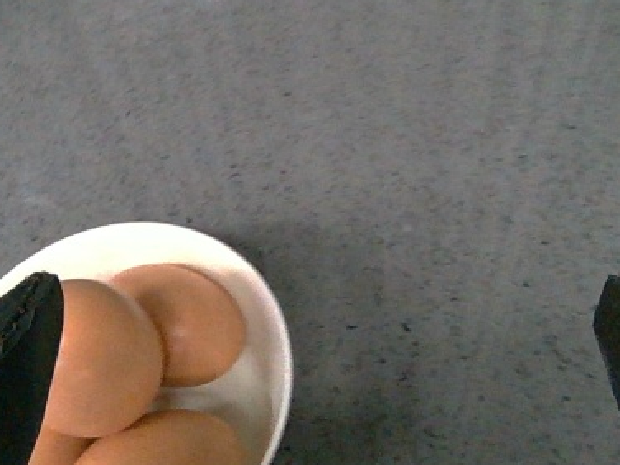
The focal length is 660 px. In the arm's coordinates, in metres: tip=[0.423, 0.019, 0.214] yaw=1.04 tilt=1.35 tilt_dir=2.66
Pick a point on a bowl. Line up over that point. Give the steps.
Bowl: pixel (249, 396)
Where the gripper would land: below the image
Gap right in the image ≈ -0.036 m
Gap up in the image ≈ 0.054 m
Image right, in the arm's axes = (cos(yaw), sin(yaw)) = (cos(1.04), sin(1.04)) = (0.506, 0.862)
Image up, in the arm's axes = (-sin(yaw), cos(yaw)) = (-0.862, 0.506)
Move = gap right · image right + gap up · image up = -0.036 · (0.506, 0.862) + 0.054 · (-0.862, 0.506) = (-0.065, -0.004) m
Goal = tip + move = (0.423, 0.019) + (-0.065, -0.004) = (0.358, 0.015) m
Distance to move = √((-0.065)² + (-0.004)²) = 0.065 m
Already lined up (within 0.02 m)? 0.065 ≥ 0.02, so no
